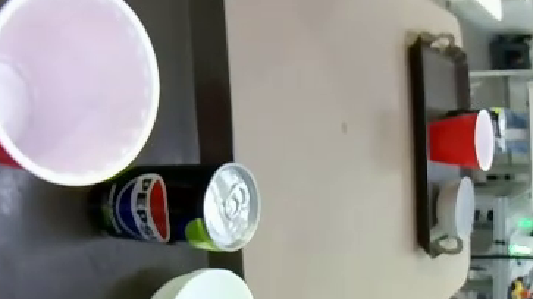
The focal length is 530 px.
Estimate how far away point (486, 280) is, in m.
3.44
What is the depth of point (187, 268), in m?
0.46
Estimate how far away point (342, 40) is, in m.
0.67
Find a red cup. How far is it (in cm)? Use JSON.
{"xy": [461, 139], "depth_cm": 85.7}
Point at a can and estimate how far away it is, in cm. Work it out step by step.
Location: (197, 205)
Opposite edges: (173, 166), (173, 242)
Apparent size = 242 − 166 = 76 px
Physical size ≈ 4.7 cm
Distance from the camera = focal length × physical size ÷ apparent size = 530 × 4.7 ÷ 76 = 32.8 cm
